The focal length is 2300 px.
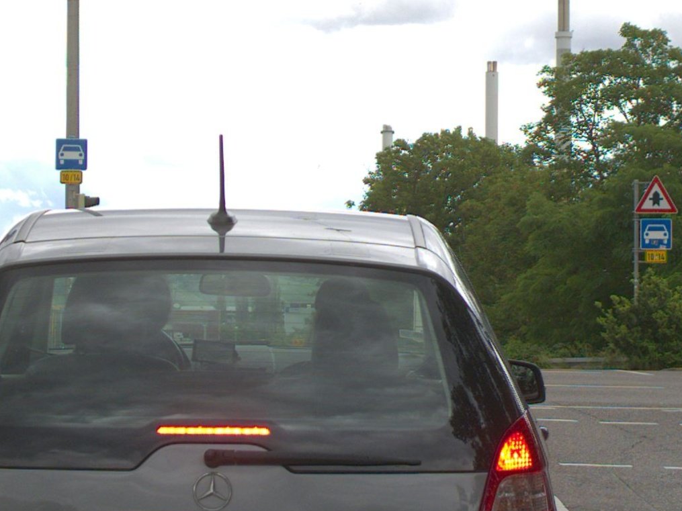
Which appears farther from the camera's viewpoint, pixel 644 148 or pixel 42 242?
pixel 644 148

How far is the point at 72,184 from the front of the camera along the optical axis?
4298 cm

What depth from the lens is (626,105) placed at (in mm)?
72184

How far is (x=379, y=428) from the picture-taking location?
16.9ft

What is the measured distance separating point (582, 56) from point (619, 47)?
2715mm

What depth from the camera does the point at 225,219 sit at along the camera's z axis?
20.0ft

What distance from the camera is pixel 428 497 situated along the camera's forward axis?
5105mm

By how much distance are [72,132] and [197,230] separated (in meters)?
38.2

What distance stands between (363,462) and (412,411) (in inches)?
6.3

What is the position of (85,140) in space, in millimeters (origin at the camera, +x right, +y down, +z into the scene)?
(-4829, -2166, 43514)

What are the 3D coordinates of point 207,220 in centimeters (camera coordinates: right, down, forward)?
(-36, -9, 618)

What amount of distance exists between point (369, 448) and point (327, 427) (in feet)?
0.92

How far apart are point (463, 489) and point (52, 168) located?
38.7m

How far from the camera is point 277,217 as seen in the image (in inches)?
233

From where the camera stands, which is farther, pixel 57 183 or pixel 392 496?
pixel 57 183

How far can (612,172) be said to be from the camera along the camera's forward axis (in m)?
73.2

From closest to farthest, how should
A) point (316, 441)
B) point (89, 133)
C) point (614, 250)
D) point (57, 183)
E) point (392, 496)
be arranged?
point (392, 496), point (316, 441), point (57, 183), point (89, 133), point (614, 250)

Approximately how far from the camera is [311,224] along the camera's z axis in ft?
18.8

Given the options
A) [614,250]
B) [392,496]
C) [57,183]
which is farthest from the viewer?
[614,250]

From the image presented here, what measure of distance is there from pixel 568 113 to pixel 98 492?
6985 cm

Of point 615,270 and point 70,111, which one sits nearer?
point 70,111

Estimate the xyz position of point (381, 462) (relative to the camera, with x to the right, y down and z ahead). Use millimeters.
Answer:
(92, 470, 5236)

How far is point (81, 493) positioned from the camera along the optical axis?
16.6 ft
